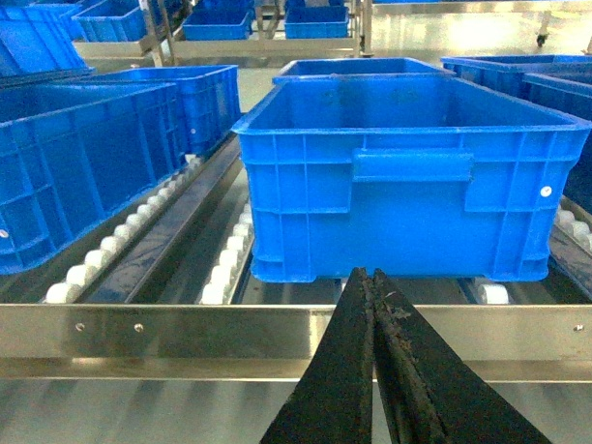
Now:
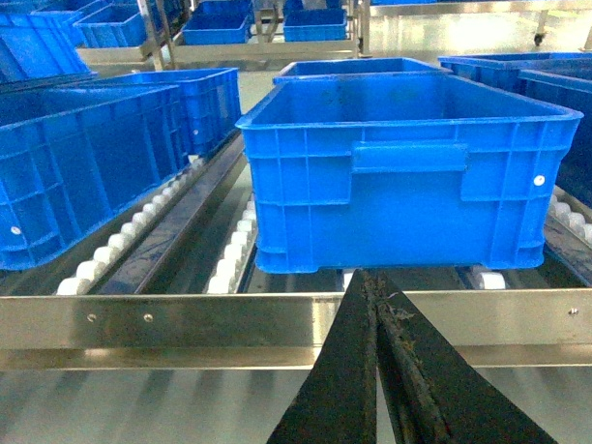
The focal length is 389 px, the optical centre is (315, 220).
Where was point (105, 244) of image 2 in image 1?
[97, 247]
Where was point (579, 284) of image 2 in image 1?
[586, 300]
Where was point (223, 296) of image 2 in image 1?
[217, 307]
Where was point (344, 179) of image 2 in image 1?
[344, 187]
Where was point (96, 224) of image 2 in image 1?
[88, 227]
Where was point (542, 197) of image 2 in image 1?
[548, 209]
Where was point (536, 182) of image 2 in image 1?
[543, 193]
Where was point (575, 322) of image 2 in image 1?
[579, 339]
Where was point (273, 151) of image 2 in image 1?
[270, 157]
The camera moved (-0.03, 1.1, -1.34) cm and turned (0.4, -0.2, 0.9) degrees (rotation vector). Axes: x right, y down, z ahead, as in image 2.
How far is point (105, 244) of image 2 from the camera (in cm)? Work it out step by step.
Match in image 1: (97, 247)
Lens distortion: small
With the camera's turn undone = (97, 247) rotated by (-0.4, 0.2, -0.9) degrees = (99, 253)
Shift in y = 253 - 244 = 9 px, too small to triangulate
Estimated depth ~ 57.1 cm
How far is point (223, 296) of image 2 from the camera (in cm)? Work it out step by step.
Match in image 1: (217, 307)
Lens distortion: small
With the camera's turn undone = (217, 307) rotated by (-0.4, 0.2, -0.9) degrees = (220, 311)
Shift in y = 311 - 296 = 15 px
Pixels from centre = 311 - 220 = 91 px
Depth = (focal length * move down - pixels from centre * move ahead) / shift = (389 * 1.1 - 91 * (-1.34)) / 15 = (427.9 - (-121.94)) / 15 = 549.84 / 15 = 36.7 cm
